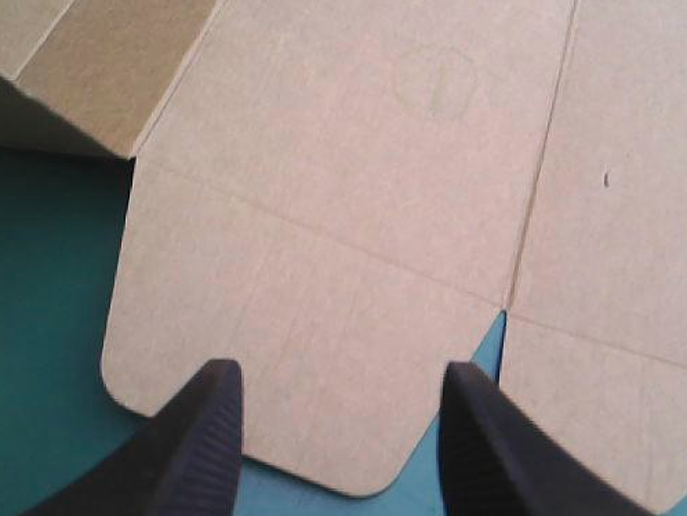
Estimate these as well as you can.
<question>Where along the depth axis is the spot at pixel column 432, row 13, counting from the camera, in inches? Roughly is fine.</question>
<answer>approx. 16 inches</answer>
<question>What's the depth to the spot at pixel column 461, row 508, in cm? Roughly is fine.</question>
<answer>approx. 11 centimeters</answer>
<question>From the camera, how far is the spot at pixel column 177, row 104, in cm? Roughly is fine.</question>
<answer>approx. 35 centimeters</answer>
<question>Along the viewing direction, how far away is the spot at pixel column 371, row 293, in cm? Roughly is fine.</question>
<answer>approx. 31 centimeters</answer>
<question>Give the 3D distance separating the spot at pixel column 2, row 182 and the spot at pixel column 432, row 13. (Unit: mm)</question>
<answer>approx. 254 millimeters</answer>
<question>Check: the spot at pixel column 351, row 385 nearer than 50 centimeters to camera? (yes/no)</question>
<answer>yes</answer>
